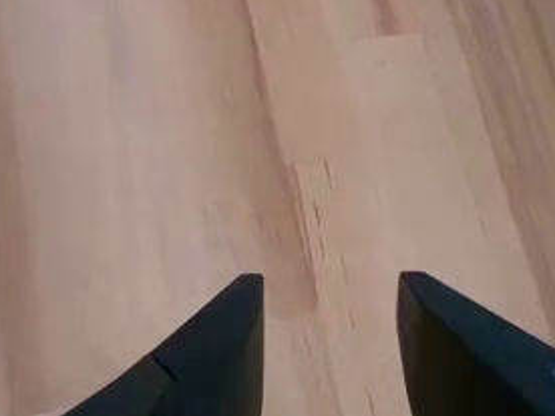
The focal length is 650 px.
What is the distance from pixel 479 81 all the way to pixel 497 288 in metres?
0.12

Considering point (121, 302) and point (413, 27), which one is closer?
point (121, 302)

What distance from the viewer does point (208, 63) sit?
33.6cm

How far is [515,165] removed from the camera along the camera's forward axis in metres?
0.34

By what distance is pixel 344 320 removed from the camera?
30.7 cm

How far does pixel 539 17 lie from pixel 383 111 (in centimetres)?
12.0

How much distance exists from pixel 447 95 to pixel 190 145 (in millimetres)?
142

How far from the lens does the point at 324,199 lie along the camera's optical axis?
32.3 centimetres

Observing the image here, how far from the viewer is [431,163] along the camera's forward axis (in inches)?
13.30

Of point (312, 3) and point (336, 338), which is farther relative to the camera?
point (312, 3)

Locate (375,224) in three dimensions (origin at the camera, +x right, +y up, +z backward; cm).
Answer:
(4.8, -0.8, -32.3)

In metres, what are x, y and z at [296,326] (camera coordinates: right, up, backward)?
(0.009, -0.054, -0.303)

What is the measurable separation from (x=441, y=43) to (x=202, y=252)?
0.584ft

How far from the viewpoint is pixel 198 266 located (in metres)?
0.30

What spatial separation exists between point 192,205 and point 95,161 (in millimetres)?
51

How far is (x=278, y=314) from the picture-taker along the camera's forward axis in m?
0.30

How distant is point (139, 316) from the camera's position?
29.3 cm

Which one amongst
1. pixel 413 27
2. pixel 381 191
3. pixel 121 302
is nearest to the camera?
pixel 121 302

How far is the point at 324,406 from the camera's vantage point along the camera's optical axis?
0.29 m

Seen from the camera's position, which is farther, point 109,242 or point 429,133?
point 429,133

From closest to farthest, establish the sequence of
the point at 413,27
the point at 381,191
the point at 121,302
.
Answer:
the point at 121,302 → the point at 381,191 → the point at 413,27

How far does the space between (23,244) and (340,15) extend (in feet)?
0.67

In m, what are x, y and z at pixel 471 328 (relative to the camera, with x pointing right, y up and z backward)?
(0.024, -0.015, -0.083)
